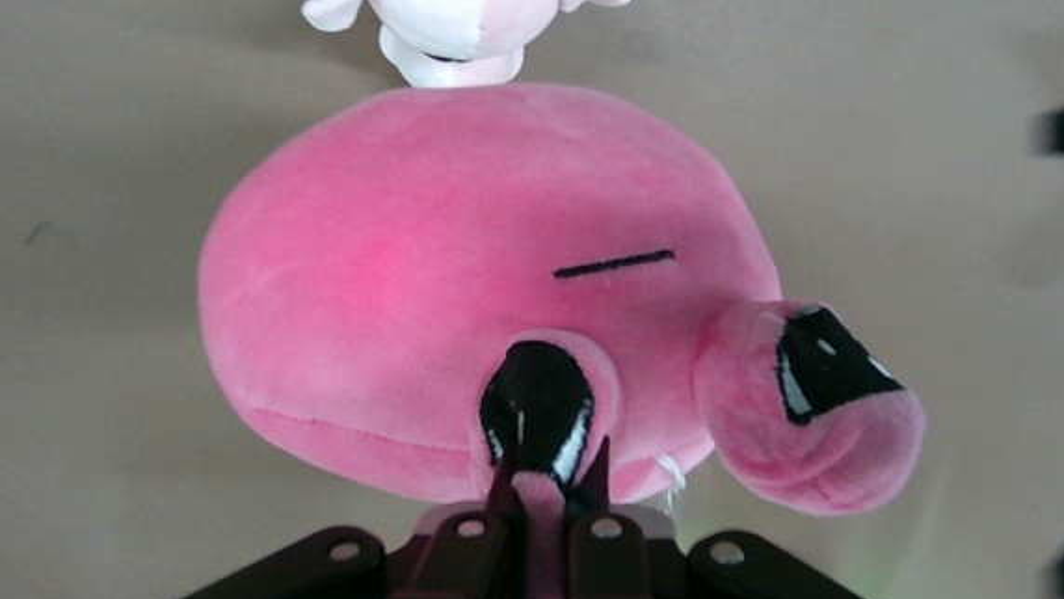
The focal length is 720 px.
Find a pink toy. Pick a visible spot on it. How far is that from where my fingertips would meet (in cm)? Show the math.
Where the fingertips would meet: at (555, 502), depth ≈ 16.4 cm
Pink toy: at (456, 276), depth ≈ 18.0 cm
Ahead = object depth - fingertip depth = 18.0 - 16.4 = 1.6 cm
Right of the fingertips ≈ -2.6 cm
Down from the fingertips ≈ -5.1 cm
Straight-line distance = √(ahead² + right² + down²) = √(1.6² + (-2.6)² + (-5.1)²) = 5.9 cm
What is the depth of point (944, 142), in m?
0.66
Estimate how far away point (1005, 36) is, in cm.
64.6
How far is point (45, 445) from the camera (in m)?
0.50
